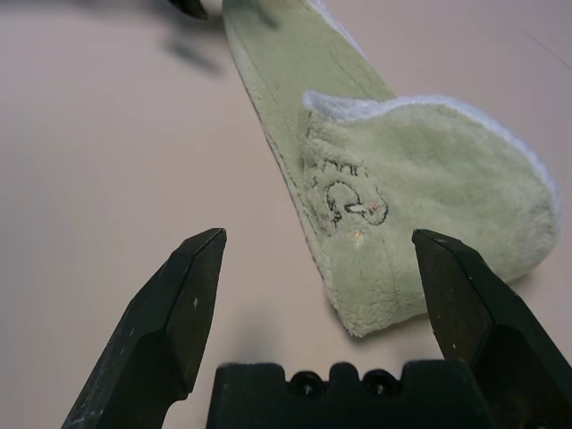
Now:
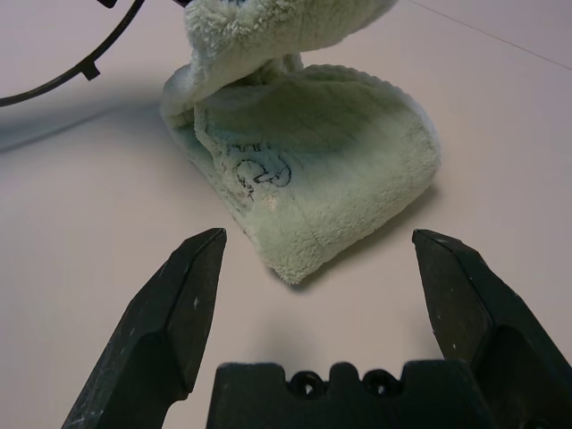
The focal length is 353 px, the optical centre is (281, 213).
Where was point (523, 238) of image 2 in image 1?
out of view
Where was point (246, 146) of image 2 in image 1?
[343, 165]
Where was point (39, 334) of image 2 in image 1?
[82, 302]
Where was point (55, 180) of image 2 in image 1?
[134, 137]
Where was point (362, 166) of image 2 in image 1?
[469, 230]
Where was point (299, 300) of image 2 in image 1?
[357, 354]
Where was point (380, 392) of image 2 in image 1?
on the gripper
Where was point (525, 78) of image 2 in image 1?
out of view
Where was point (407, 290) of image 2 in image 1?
hidden
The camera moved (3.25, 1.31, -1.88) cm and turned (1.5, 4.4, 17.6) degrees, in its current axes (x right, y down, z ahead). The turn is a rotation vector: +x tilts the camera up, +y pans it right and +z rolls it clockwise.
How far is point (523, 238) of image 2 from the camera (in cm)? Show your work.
Match in image 1: out of view, so can't triangulate
Estimated depth ≈ 21.5 cm
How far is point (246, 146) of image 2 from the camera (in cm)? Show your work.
Match in image 1: (343, 165)
Lens distortion: small
Corrected for the turn = (343, 165) rotated by (-1.5, -4.4, -17.6) degrees = (300, 162)
Shift in x = 300 − 246 = 54 px
Pixels from centre = 300 − 281 = 19 px
Depth = (focal length × move right − pixels from centre × move ahead) ÷ shift = (353 × 3.25 − 19 × (-1.88)) ÷ 54 = (1147.25 − (-35.72)) ÷ 54 = 1182.97 ÷ 54 = 21.9 cm
